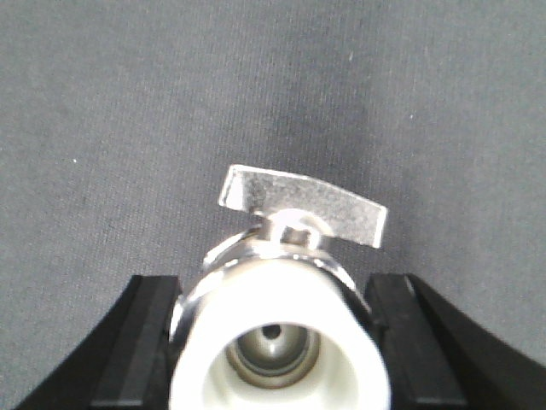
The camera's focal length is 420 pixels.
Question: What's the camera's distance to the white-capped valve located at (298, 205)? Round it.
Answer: Relative to the camera, the white-capped valve located at (298, 205) sits at a depth of 5in.

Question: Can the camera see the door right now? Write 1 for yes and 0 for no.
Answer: 0

